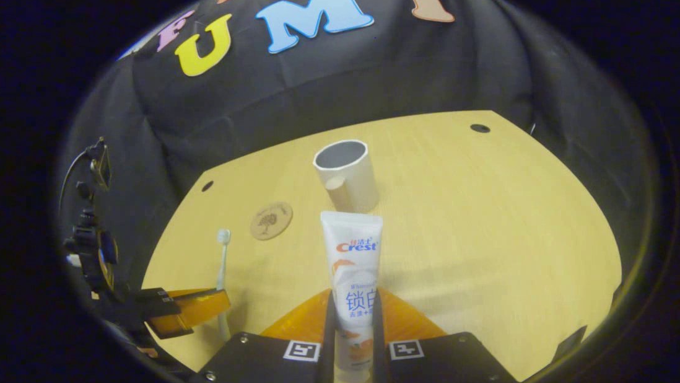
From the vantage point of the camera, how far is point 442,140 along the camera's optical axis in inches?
15.52

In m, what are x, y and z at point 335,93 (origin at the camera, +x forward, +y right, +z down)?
(0.564, -0.018, -0.353)

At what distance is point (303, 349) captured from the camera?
0.057 m

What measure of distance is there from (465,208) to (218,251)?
43.6 centimetres

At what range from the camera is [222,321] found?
15.7cm

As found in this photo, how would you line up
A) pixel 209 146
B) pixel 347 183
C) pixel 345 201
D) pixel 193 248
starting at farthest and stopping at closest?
pixel 209 146, pixel 193 248, pixel 347 183, pixel 345 201

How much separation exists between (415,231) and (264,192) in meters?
0.332

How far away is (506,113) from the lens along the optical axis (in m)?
0.485

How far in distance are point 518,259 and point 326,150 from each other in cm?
31.6

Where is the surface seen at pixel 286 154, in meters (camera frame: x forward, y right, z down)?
(0.555, -0.155, -0.122)

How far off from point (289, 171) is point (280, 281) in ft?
0.991

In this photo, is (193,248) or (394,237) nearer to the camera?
(394,237)

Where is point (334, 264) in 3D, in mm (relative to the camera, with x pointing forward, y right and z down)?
(114, -4, 50)

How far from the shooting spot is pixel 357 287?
11.1 cm

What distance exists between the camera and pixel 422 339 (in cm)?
5.8

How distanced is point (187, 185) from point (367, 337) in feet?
3.917

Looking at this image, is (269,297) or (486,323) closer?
(486,323)

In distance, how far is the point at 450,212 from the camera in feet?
0.807

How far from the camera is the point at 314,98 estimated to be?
580 mm

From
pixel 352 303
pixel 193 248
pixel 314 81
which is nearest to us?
pixel 352 303

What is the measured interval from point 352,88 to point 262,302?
25.35 inches

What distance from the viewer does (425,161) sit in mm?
351

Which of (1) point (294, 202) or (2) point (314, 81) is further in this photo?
(2) point (314, 81)
